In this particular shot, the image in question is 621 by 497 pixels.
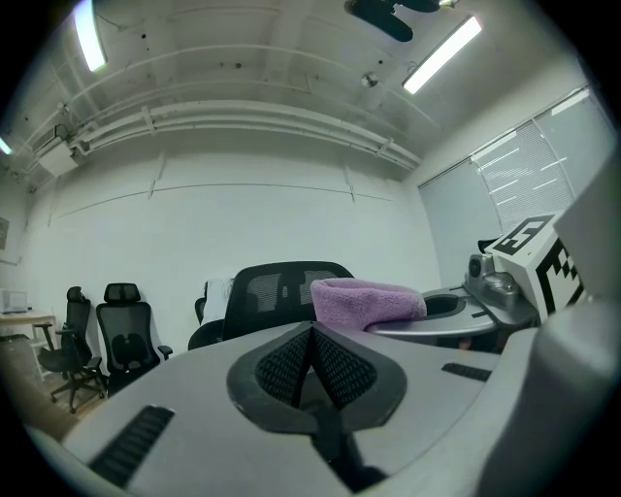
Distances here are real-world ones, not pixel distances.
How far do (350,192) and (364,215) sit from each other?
0.38 meters

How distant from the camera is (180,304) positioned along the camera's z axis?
1.01 metres

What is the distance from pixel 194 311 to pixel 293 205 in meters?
1.44

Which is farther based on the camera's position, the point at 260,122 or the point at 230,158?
the point at 230,158

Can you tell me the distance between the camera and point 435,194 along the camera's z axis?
188.8 cm

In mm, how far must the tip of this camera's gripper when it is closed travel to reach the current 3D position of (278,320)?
252

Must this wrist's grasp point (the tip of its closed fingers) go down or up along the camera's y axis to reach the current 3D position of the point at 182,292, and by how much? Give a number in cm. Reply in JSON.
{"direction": "down", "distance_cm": 31.5}

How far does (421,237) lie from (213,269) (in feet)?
9.78

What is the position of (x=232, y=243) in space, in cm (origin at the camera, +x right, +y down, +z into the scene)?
(-73.9, -7.6, 129.4)

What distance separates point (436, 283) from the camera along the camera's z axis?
2.04 metres

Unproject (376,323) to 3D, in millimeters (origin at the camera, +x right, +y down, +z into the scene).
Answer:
(58, 64, 116)

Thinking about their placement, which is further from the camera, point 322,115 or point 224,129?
point 224,129

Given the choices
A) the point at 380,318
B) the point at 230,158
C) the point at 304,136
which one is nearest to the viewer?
the point at 380,318

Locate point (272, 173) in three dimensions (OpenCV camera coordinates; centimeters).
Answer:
(-45.8, -92.8, 160.1)

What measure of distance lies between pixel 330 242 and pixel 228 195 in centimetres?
121.2

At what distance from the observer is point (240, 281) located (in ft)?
0.93

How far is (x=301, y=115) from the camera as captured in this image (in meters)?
1.22

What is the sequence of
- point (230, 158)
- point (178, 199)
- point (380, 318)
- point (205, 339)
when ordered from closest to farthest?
point (380, 318) < point (205, 339) < point (178, 199) < point (230, 158)

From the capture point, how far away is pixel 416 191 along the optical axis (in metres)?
2.17

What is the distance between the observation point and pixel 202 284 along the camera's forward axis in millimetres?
1122

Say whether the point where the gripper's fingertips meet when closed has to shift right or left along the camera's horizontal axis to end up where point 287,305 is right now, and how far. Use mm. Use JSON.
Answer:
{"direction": "left", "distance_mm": 64}

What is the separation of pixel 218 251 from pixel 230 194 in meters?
0.62

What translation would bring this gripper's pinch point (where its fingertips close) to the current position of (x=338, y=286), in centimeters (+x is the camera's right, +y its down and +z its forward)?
(1.9, -1.8, 3.4)

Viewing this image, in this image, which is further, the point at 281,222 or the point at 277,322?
the point at 281,222

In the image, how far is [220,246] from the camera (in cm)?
125.3

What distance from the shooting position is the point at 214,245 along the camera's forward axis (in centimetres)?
123.4

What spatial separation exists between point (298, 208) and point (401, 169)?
91.15 inches
